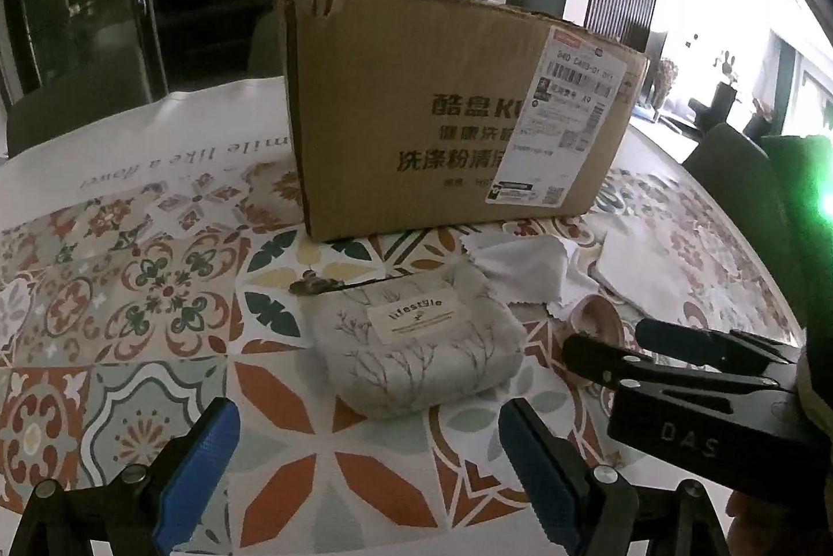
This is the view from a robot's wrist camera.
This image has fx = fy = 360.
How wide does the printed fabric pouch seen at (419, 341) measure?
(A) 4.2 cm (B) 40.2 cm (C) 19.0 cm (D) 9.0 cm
(D)
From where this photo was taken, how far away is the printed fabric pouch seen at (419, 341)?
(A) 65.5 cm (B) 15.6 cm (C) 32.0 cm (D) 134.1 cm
(B)
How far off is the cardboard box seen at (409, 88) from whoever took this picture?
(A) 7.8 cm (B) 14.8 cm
(B)
